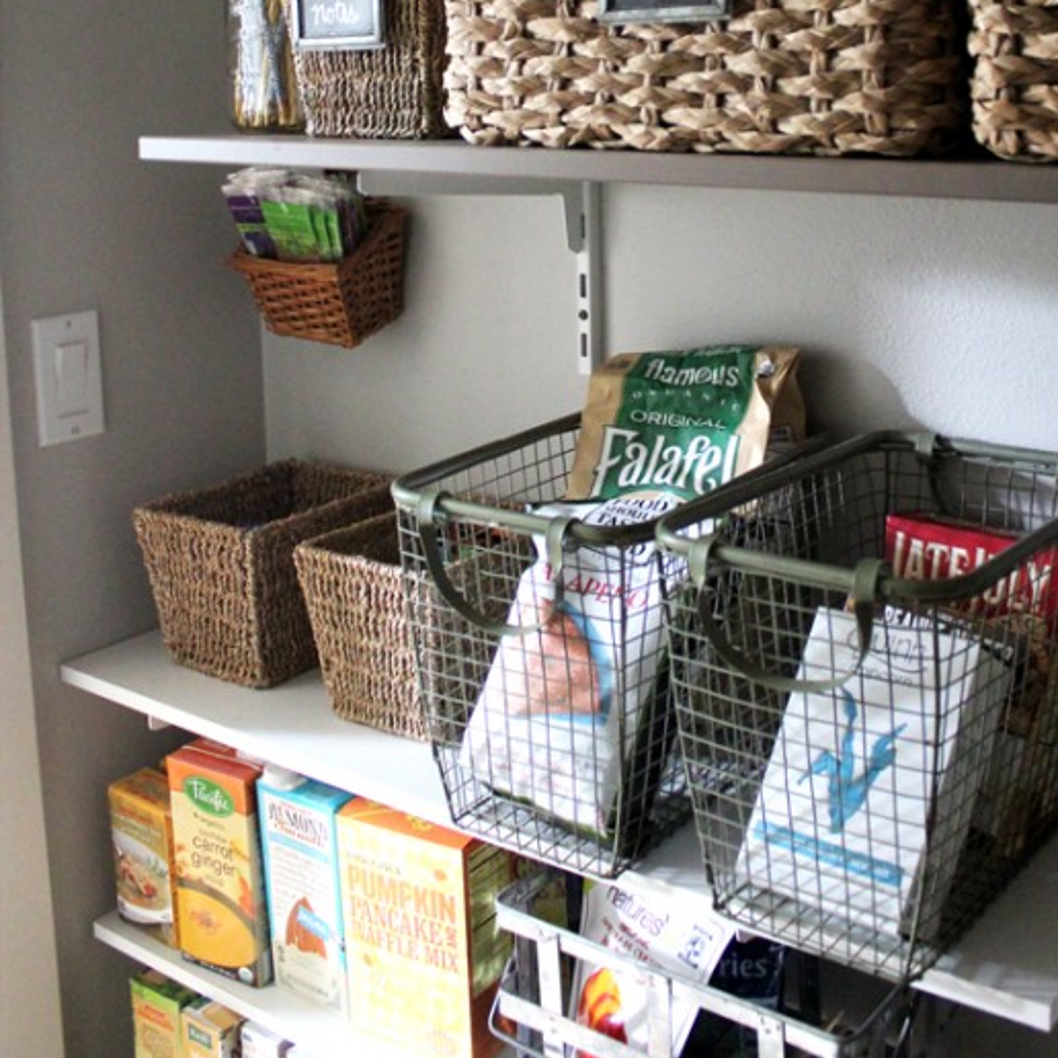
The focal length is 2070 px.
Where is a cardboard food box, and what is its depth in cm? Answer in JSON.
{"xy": [421, 931], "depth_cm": 159.1}
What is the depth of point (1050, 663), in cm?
135.1
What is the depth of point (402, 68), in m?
1.540
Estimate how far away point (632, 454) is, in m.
1.608
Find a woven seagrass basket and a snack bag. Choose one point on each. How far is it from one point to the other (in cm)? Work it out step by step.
Woven seagrass basket: at (741, 72), depth ≈ 130.7 cm
Snack bag: at (577, 673), depth ≈ 137.6 cm
Offset in the image plane ≈ 40.8 cm
Depth offset = 137.6 − 130.7 = 6.9 cm
Total distance = √(offset in the image plane² + depth offset²) = √(40.8² + 6.9²) = 41.4 cm
